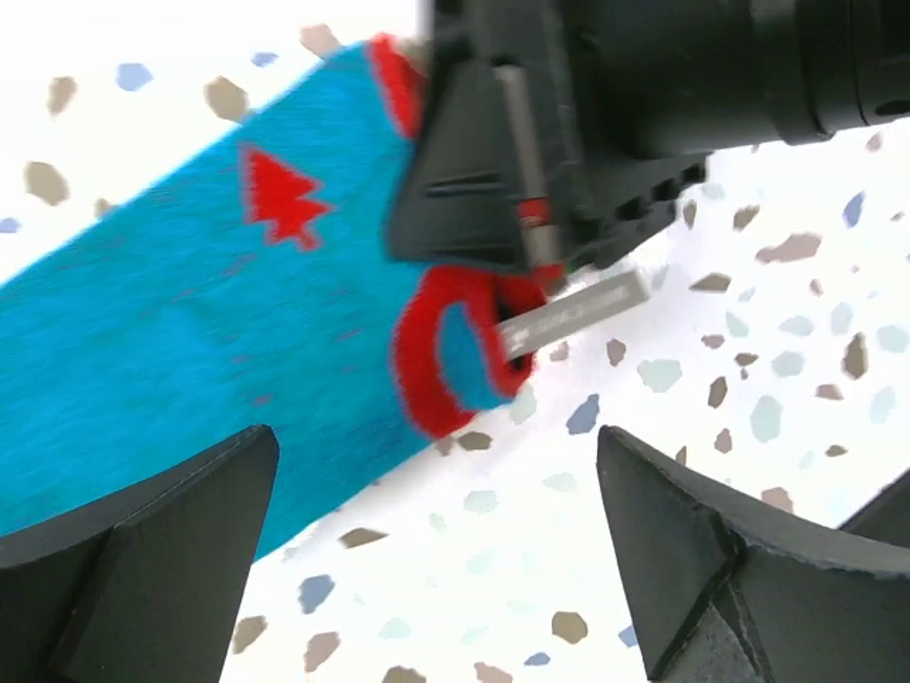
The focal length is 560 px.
Q: Checking alignment with the towel at (235, 299): does the arm go left or right?
A: Left
Q: How far past the fingertips, in the pointing direction, is the towel at (235, 299)? In cm, please.
A: 6.4 centimeters
